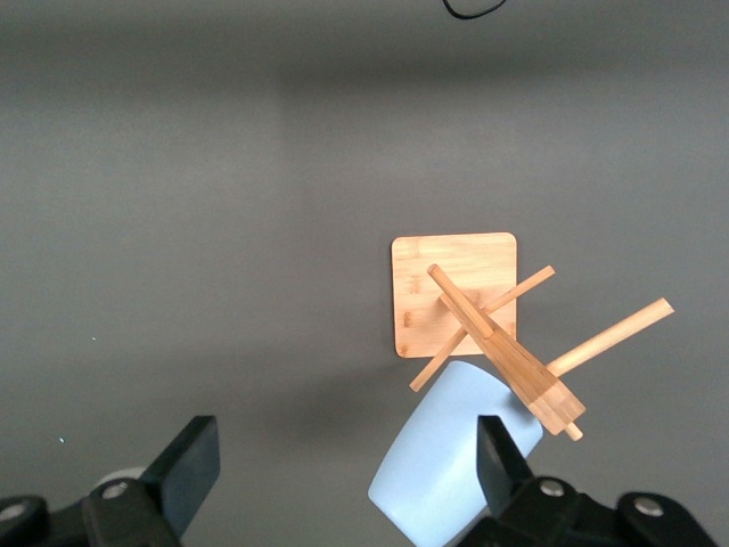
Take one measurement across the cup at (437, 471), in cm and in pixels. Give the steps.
True size ≈ 10.7 cm
Edge pixels: (394, 524), (507, 387)
Size in the image = sqrt((507 - 394)^2 + (524 - 387)^2) = 178 px
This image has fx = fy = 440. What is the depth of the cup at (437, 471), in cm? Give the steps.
Depth = focal length * true size / size in the image = 440 * 10.7 / 178 = 26.4 cm
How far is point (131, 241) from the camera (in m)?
0.58
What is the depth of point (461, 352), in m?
0.60
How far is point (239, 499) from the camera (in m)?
0.63
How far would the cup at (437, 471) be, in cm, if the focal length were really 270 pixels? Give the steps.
Depth = focal length * true size / size in the image = 270 * 10.7 / 178 = 16.2 cm
